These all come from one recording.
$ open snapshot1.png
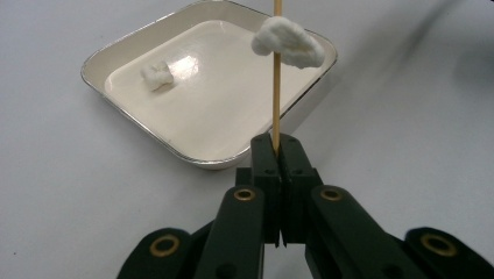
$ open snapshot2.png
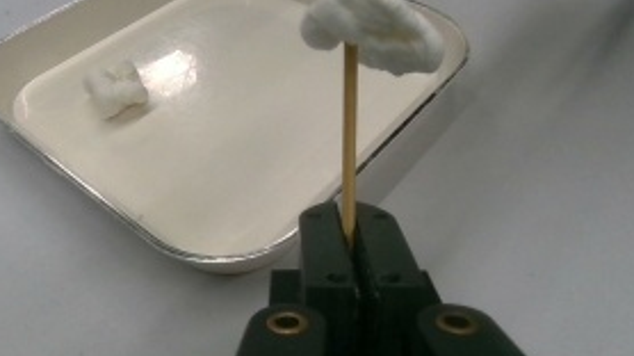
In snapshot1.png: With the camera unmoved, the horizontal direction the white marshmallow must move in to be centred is right.
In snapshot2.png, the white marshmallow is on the left.
